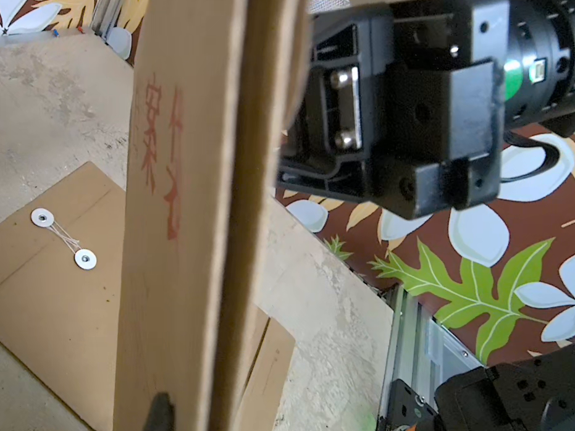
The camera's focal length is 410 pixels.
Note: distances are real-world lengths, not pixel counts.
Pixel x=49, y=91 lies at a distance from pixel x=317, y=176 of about 21 inches.
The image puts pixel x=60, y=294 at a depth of 15 inches.
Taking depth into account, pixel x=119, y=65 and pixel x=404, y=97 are 27 inches apart.
